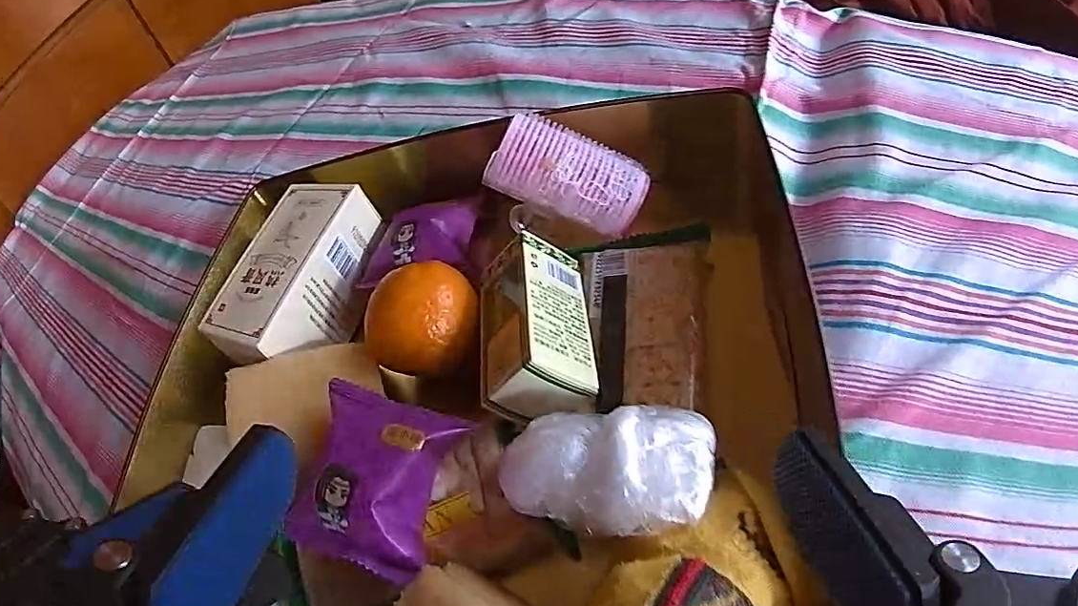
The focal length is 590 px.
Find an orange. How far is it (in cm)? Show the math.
Position in the image: (423, 307)
Endpoints: (420, 261), (420, 375)
Apparent size = 375 − 261 = 114 px
True size ≈ 4.6 cm
Depth = focal length × true size ÷ apparent size = 590 × 4.6 ÷ 114 = 23.8 cm
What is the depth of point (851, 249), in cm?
23.0
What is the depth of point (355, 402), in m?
0.19
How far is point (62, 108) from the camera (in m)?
0.68
